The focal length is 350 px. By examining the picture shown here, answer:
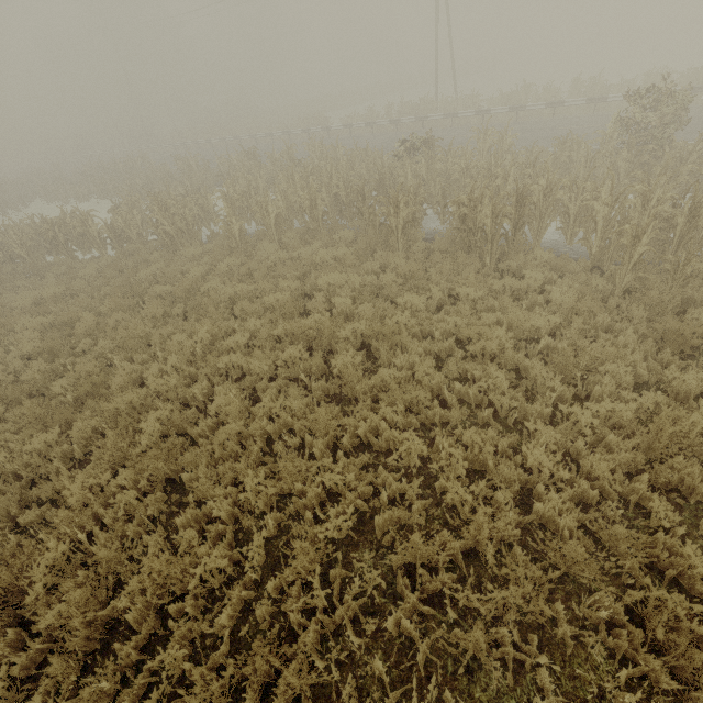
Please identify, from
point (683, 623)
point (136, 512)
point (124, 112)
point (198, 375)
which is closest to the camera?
point (683, 623)

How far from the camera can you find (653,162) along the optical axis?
994 centimetres

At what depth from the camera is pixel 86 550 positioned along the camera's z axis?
15.4 feet

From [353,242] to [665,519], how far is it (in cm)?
988

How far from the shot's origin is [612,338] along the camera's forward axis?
6160 millimetres

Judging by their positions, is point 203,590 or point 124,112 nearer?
point 203,590

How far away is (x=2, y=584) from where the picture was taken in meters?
4.20

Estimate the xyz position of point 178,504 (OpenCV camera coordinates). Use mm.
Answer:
(-2567, 2273, 5215)

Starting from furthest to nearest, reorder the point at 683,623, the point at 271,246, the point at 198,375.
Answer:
the point at 271,246 > the point at 198,375 > the point at 683,623

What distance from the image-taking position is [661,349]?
5.92 meters

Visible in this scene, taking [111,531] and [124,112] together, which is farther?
[124,112]

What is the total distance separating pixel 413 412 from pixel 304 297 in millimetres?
4927

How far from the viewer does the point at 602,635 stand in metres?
3.28

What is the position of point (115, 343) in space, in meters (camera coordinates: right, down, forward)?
(-5.66, -0.20, 8.44)

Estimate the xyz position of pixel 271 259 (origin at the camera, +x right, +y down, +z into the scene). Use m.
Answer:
(-2.41, -2.77, 10.62)

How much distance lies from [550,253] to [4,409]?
12144 millimetres

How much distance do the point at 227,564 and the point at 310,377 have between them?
3.43m

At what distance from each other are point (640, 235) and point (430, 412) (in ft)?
17.2

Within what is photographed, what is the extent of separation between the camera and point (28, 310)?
10727mm

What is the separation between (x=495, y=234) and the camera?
8.27 meters
